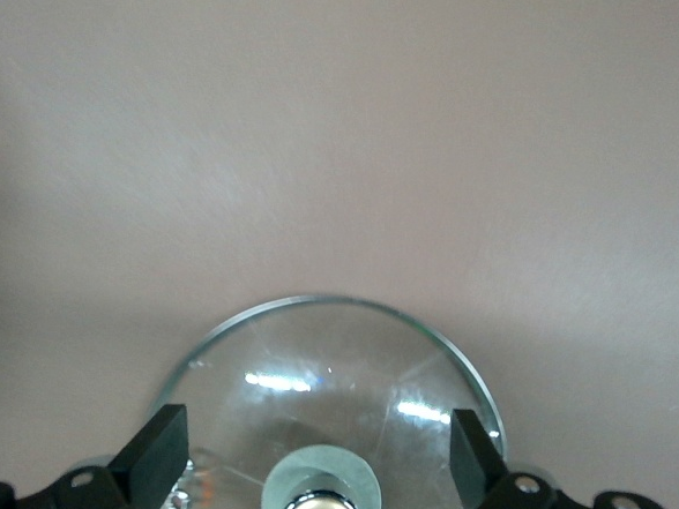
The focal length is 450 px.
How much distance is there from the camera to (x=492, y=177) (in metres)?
0.301

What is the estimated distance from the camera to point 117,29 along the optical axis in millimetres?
292

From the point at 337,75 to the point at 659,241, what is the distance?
0.818ft

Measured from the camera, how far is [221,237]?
0.295 metres

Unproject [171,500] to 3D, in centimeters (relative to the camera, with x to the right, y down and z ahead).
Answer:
(-11.1, 16.3, 29.3)

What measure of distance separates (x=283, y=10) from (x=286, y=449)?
290 mm

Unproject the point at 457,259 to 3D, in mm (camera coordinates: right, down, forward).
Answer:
(80, 3, 300)

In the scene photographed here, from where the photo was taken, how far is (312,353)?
296 millimetres

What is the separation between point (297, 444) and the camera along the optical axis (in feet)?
0.971

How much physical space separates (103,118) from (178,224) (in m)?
0.084

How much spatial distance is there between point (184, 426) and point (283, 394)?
15.4 centimetres

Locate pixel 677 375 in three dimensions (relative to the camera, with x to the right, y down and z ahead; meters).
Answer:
(0.237, 0.085, 0.305)

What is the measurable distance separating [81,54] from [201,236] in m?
0.139

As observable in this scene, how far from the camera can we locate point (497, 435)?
11.64 inches

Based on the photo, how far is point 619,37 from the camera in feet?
0.997

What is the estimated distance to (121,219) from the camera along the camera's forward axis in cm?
29.3

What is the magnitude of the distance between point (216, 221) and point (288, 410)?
0.134 metres

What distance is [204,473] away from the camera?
0.964ft
